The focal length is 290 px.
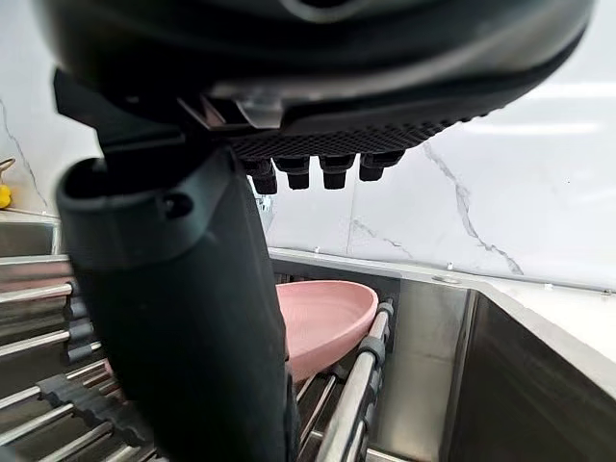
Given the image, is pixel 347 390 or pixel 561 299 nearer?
pixel 347 390

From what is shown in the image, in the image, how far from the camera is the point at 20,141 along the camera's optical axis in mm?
724

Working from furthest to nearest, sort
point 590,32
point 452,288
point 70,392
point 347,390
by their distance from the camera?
point 590,32 > point 452,288 > point 70,392 > point 347,390

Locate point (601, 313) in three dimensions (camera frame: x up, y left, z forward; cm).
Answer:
(-8.5, -31.5, 31.7)

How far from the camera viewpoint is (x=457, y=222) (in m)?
0.427

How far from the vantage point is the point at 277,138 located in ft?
0.220

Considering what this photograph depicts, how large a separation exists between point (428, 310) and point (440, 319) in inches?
0.50

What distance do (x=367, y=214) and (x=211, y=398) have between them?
0.430 m

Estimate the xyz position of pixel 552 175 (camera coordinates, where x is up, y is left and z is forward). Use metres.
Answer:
(0.081, -0.322, 0.393)

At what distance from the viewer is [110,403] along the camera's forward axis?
0.587 feet

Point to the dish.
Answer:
(321, 322)

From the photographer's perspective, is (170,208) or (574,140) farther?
(574,140)

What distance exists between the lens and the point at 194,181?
4.7 centimetres

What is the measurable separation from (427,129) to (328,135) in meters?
0.023

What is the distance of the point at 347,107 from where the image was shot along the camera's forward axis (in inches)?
2.13

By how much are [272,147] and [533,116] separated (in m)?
0.473

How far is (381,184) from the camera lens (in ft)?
1.511

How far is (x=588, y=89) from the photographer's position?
38.1cm
